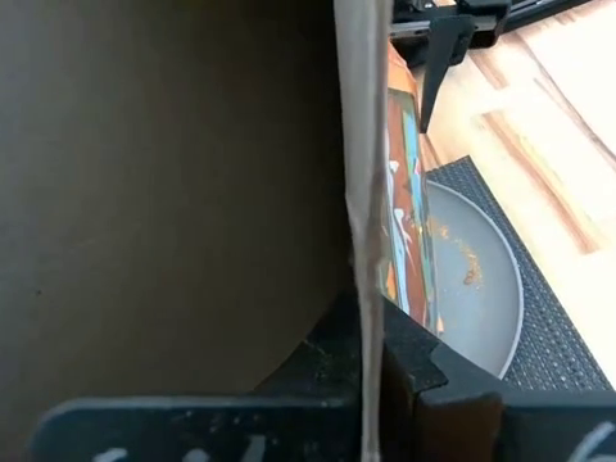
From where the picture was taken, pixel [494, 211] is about 383 mm away.
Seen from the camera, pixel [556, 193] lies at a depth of 373 mm.
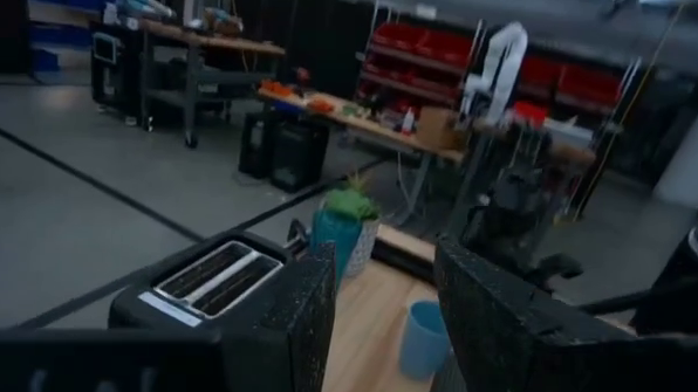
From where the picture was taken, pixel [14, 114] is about 3345 mm away.
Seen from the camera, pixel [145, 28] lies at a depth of 3375 mm.
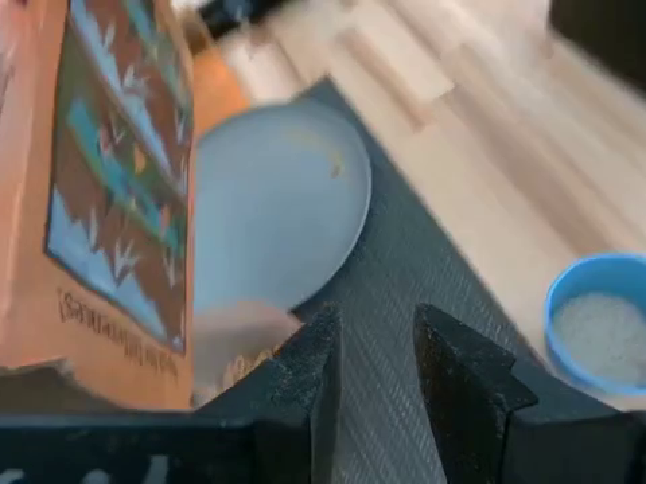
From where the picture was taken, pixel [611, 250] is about 340 mm away.
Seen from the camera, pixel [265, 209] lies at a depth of 476 mm.
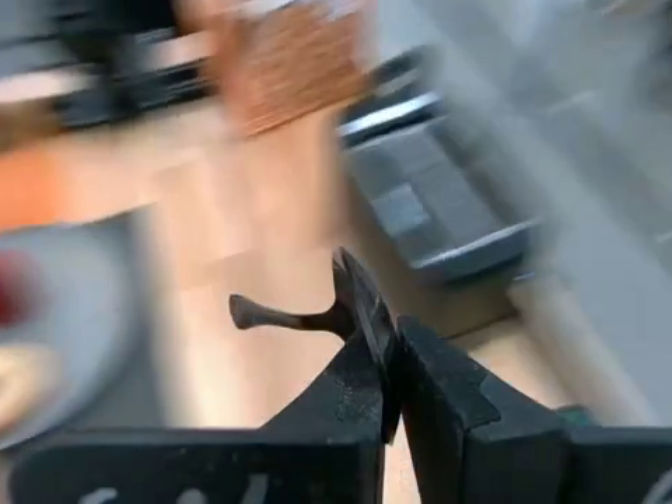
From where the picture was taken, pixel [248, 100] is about 614 mm away.
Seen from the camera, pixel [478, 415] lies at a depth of 61 mm.
